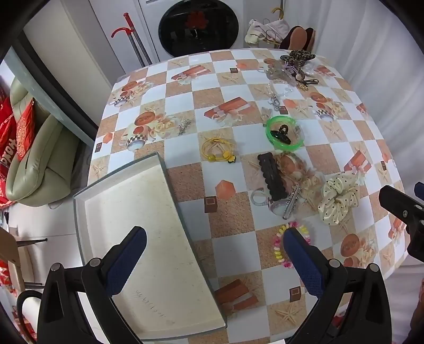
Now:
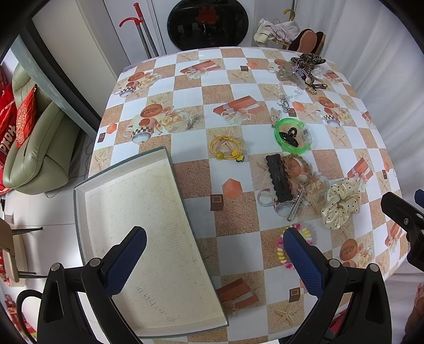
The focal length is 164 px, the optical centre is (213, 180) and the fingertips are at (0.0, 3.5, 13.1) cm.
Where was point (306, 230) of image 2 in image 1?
[303, 227]
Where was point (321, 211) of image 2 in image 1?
[318, 207]
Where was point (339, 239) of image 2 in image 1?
[339, 235]
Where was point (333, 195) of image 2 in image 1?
[329, 190]
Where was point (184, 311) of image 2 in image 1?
[183, 313]
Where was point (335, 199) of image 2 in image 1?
[332, 194]
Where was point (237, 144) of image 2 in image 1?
[228, 145]
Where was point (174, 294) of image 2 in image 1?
[172, 297]
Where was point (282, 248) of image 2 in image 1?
[279, 247]
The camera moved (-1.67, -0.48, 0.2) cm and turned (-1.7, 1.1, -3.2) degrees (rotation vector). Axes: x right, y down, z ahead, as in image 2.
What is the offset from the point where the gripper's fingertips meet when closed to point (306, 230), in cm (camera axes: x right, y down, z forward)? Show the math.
Match in image 1: (303, 227)
Lens distortion: too large to triangulate
Estimated depth ~ 22.2 cm
Right of the camera ~ 14.7 cm
Down from the camera ~ 7.8 cm
From the fingertips = (right, down, depth) - fingertips = (14.7, 7.8, 22.2) - (0.0, 3.5, 13.1) = (14.7, 4.3, 9.1) cm
Between the fingers? no
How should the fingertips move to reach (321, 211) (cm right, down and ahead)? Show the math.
Match in image 1: (318, 207)
Lens distortion: too large to triangulate
Estimated depth ~ 22.2 cm
Right of the camera ~ 17.6 cm
Down from the camera ~ 5.1 cm
From the fingertips = (right, down, depth) - fingertips = (17.6, 5.1, 22.2) - (0.0, 3.5, 13.1) = (17.6, 1.6, 9.1) cm
Between the fingers? no
